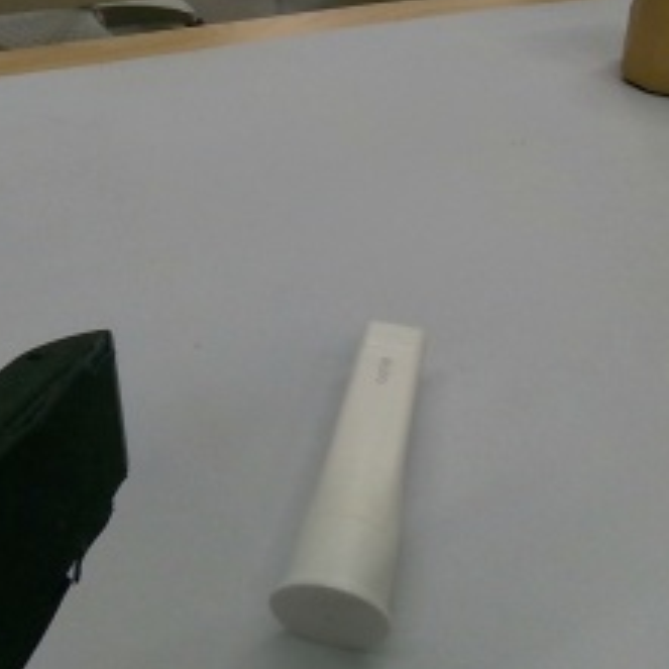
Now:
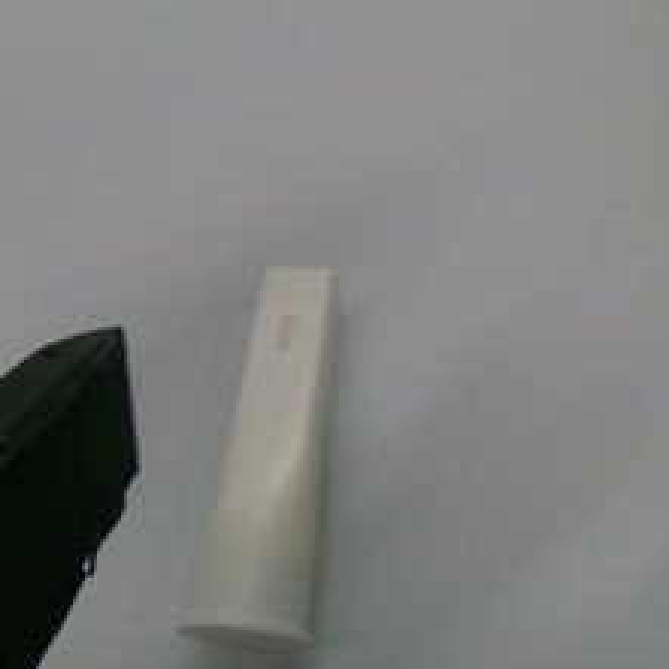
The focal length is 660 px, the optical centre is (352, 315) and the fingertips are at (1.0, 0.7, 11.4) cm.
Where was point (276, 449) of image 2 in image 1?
[373, 456]
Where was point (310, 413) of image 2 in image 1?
[402, 434]
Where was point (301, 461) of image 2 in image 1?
[393, 468]
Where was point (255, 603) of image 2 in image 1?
[347, 572]
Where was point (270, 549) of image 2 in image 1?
[361, 531]
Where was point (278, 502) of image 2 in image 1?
[371, 496]
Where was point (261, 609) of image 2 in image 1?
[352, 578]
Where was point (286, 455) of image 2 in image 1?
[381, 461]
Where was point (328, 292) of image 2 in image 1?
[420, 345]
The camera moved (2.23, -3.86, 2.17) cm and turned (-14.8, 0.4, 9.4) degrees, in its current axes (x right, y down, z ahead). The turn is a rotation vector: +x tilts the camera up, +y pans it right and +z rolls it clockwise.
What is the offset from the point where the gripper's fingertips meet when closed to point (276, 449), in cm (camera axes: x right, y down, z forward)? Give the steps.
In image 1: (373, 456)
Lens distortion: small
Corrected for the turn = (373, 456) rotated by (14.8, -0.4, -9.4) degrees = (376, 279)
Parallax in y = 279 − 449 = -170 px
Pixels from centre = 279 − 315 = -36 px
Depth = (focal length × move down − pixels from centre × move ahead) ÷ parallax = (660 × (-3.86) − (-36) × 2.17) ÷ (-170) = (-2547.6 − (-78.12)) ÷ (-170) = -2469.48 ÷ (-170) = 14.5 cm
Right of the camera = (x − centre x) × depth ÷ focal length = (276 − 352) × 14.5 ÷ 660 = -1.7 cm
Down from the camera = (y − centre y) × depth ÷ focal length = (449 − 315) × 14.5 ÷ 660 = 2.9 cm
Offset = (right, down, depth) − fingertips = (-1.7, 2.9, 14.5) − (1.0, 0.7, 11.4) = (-2.7, 2.2, 3.1) cm
If I closed now, would that point be between the fingertips? no
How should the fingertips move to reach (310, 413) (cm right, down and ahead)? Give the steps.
In image 1: (402, 434)
Lens distortion: small
Corrected for the turn = (402, 434) rotated by (14.8, -0.4, -9.4) degrees = (401, 254)
Parallax in y = 254 − 413 = -159 px
Pixels from centre = 254 − 315 = -61 px
Depth = (focal length × move down − pixels from centre × move ahead) ÷ parallax = (660 × (-3.86) − (-61) × 2.17) ÷ (-159) = (-2547.6 − (-132.37)) ÷ (-159) = -2415.23 ÷ (-159) = 15.2 cm
Right of the camera = (x − centre x) × depth ÷ focal length = (310 − 352) × 15.2 ÷ 660 = -1.0 cm
Down from the camera = (y − centre y) × depth ÷ focal length = (413 − 315) × 15.2 ÷ 660 = 2.3 cm
Offset = (right, down, depth) − fingertips = (-1.0, 2.3, 15.2) − (1.0, 0.7, 11.4) = (-2.0, 1.6, 3.8) cm
If I closed now, would that point be between the fingertips? no
